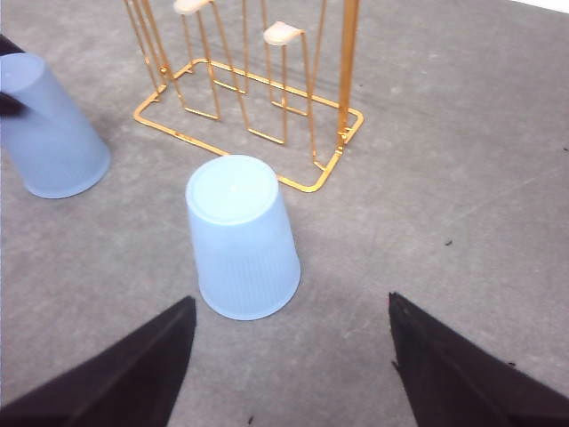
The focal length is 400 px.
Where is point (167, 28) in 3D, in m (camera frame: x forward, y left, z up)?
(0.556, 0.171, 0.253)

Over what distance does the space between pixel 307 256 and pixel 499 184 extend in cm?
19.9

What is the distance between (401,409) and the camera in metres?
0.268

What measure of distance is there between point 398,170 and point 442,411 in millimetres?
324

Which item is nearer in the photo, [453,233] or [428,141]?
[453,233]

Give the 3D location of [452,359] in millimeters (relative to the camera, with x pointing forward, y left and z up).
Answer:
(85, -34, -31)

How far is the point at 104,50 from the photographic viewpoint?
0.525m

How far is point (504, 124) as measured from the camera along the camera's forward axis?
1.416ft

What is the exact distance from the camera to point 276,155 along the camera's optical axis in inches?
16.10

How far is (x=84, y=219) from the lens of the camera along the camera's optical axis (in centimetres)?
36.4

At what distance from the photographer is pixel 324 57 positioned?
51.0 centimetres

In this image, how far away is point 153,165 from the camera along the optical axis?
40.2 centimetres

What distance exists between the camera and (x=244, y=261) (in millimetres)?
253

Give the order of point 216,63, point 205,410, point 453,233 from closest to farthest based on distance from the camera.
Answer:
point 205,410 → point 453,233 → point 216,63

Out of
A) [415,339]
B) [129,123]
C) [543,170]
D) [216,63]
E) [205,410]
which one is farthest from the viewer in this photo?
[216,63]

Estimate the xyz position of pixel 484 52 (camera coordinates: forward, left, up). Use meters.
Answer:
(0.511, -0.243, 0.203)

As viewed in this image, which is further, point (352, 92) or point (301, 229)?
point (352, 92)

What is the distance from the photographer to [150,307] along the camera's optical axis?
12.29 inches

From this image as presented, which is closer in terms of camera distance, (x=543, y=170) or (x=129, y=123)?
(x=543, y=170)

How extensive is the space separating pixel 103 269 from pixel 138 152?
135 millimetres

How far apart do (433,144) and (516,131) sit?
0.300ft

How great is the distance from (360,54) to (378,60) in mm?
24

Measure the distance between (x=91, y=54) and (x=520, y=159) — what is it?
520mm
